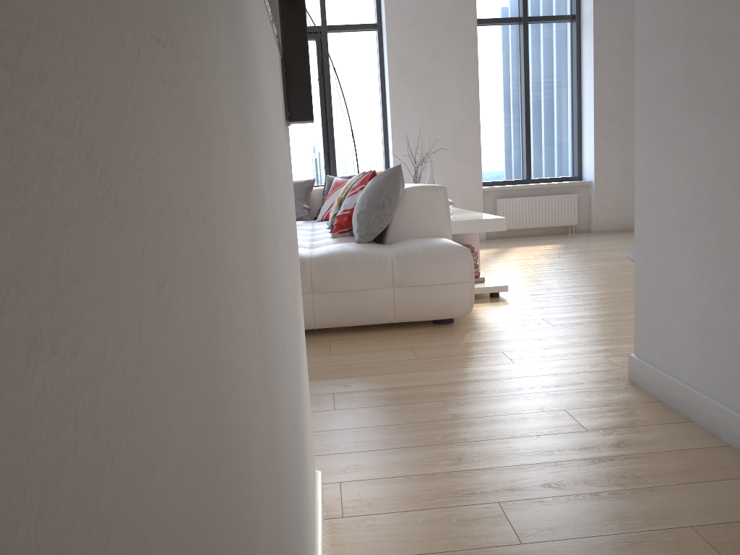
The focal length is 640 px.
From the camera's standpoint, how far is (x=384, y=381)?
251 centimetres

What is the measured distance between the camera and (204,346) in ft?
0.92

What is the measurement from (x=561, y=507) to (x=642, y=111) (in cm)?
135

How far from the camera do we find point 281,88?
47.0 inches

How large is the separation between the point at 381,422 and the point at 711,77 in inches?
55.2

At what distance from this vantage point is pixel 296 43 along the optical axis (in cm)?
130

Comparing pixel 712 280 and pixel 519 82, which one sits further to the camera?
pixel 519 82

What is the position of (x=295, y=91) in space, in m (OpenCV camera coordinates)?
(-0.15, -0.38, 1.31)

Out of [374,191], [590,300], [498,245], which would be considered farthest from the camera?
[498,245]

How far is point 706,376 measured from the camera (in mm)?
1888

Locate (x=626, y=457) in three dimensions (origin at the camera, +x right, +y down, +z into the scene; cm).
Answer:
(70, 49, 174)

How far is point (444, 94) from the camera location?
704cm

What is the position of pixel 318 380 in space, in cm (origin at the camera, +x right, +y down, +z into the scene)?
(-21, 41, 257)

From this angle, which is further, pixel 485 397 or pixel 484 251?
pixel 484 251

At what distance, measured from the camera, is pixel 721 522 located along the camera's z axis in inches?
55.2

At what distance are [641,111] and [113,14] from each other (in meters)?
2.25

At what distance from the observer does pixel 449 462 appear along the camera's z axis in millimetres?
1768

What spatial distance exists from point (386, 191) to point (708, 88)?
75.2 inches

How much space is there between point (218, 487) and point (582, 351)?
2.65 meters

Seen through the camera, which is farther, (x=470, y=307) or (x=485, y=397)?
(x=470, y=307)

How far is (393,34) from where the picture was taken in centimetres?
691

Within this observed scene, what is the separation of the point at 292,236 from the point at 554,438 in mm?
1117

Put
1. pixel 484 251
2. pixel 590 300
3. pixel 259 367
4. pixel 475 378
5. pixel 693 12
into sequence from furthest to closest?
pixel 484 251 > pixel 590 300 > pixel 475 378 > pixel 693 12 > pixel 259 367
